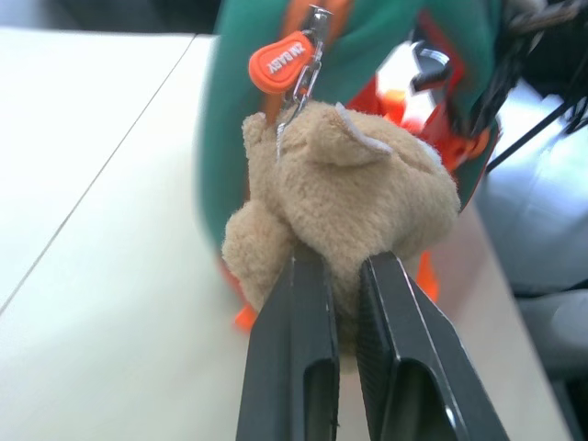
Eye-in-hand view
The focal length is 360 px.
1. How much is the distance from the spot at pixel [260, 235] to the hamster charm at [350, 194]? I need it in cm.
2.4 cm.
2. Between the spot at pixel [355, 188] and the spot at pixel [412, 338], what's the distance? I need it in cm.
3.7 cm.
3. Tell me how far into the scene the hamster charm at [350, 194] sits, measured from the camera. I need it in cm.
8.4 cm.
